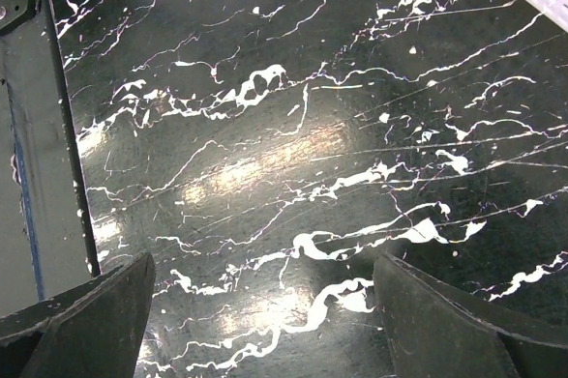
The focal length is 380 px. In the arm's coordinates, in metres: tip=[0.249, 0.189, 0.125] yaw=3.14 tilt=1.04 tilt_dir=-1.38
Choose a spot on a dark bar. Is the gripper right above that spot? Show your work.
Dark bar: at (21, 122)
Where the gripper would land: (319, 263)
Gap right in the image: about -0.293 m
Gap up in the image: about 0.141 m
Image right, in the arm's axes = (cos(yaw), sin(yaw)) = (cos(3.14), sin(3.14)) = (-1.000, 0.002)
Image up, in the arm's axes = (-sin(yaw), cos(yaw)) = (-0.002, -1.000)
Move = gap right * image right + gap up * image up = -0.293 * (-1.000, 0.002) + 0.141 * (-0.002, -1.000) = (0.293, -0.142) m
Goal = tip + move = (0.249, 0.189) + (0.293, -0.142) = (0.542, 0.047) m
Distance to move = sqrt(0.293^2 + (-0.142)^2) = 0.326 m
Lined up (within 0.02 m)? 0.326 >= 0.02, so no
